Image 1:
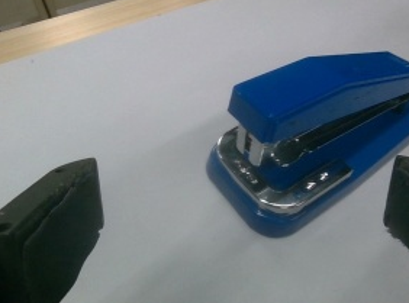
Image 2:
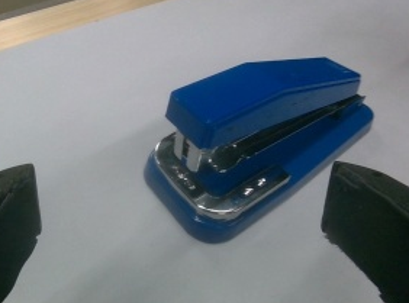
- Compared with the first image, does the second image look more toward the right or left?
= right
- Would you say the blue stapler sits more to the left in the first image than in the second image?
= no
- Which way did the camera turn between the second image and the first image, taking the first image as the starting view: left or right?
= right
